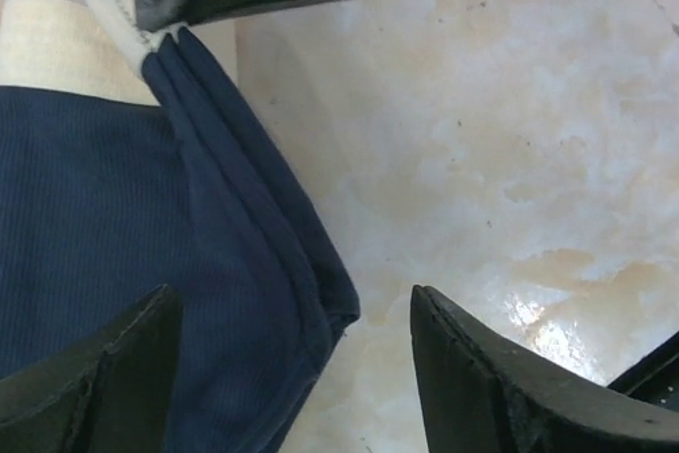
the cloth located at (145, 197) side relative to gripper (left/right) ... left
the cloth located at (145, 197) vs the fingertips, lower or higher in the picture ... higher
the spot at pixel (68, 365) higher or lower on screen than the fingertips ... lower
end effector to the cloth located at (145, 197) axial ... 6.6 cm
